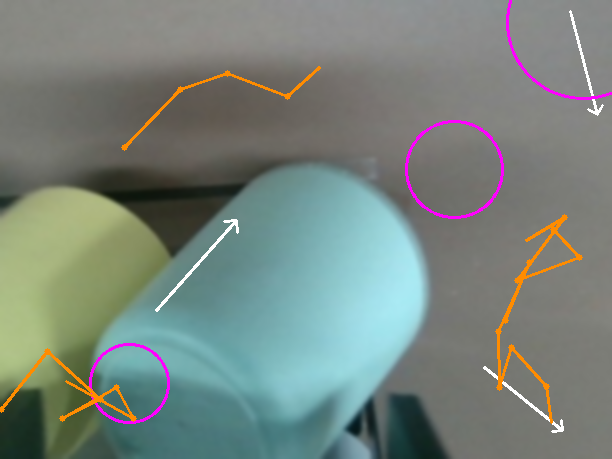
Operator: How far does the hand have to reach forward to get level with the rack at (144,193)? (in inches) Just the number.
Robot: 5.4
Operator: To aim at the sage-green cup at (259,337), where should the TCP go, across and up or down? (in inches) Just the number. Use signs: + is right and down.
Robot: +0.4, -1.1
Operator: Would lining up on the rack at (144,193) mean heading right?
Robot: no
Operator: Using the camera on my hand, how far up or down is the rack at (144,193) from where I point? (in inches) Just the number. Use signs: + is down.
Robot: -1.5
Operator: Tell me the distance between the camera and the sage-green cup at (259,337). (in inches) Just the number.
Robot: 5.5
